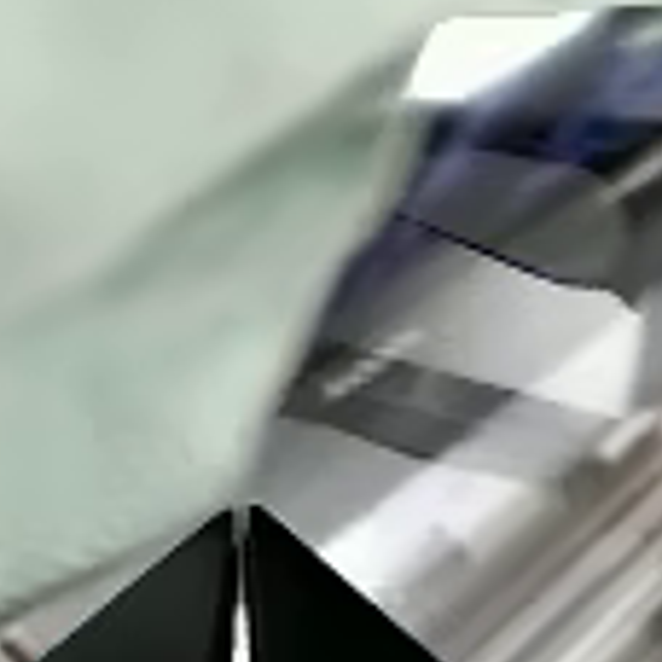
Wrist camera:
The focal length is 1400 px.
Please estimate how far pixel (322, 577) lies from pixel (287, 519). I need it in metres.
0.133 metres.
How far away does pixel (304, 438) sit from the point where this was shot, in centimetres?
27.5 centimetres.
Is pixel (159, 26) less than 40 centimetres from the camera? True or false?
True.
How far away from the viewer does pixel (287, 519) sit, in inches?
10.9 inches.
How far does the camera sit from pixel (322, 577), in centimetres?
14.5 centimetres.
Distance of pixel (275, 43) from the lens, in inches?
8.1 inches.
